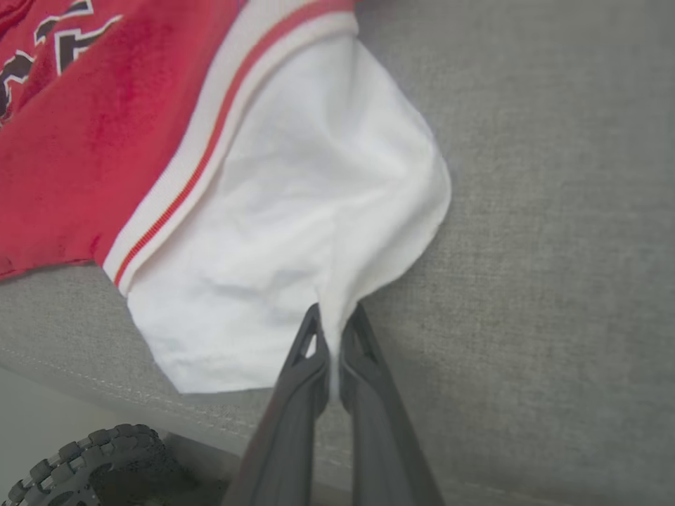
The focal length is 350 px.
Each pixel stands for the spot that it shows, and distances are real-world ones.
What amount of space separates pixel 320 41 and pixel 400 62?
0.028 metres

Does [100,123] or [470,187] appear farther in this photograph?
[100,123]

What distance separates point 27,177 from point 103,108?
54 millimetres

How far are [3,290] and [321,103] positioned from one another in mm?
194

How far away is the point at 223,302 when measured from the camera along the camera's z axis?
111 mm

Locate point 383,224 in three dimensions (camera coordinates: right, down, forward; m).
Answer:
(0.011, -0.007, 0.087)

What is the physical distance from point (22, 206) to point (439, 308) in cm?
18.7

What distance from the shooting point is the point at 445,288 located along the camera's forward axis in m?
0.089

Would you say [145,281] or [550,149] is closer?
[550,149]

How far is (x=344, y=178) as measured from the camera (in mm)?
95

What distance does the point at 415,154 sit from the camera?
0.296 feet

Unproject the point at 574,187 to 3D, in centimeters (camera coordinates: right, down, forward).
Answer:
(5.4, -1.5, 8.1)

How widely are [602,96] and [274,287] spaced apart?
9.5 cm

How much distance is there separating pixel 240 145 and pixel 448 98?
0.059 m

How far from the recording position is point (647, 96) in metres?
0.078

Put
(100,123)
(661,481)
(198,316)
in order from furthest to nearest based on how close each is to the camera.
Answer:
(100,123)
(198,316)
(661,481)

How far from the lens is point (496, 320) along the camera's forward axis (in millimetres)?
83

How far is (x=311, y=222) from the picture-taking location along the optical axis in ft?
0.328

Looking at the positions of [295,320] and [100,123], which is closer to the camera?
[295,320]

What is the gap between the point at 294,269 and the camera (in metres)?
0.099

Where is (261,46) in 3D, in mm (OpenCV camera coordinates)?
(-19, -52, 87)

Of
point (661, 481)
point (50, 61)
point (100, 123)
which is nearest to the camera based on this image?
point (661, 481)

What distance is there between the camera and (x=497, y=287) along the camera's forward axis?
8.4 centimetres
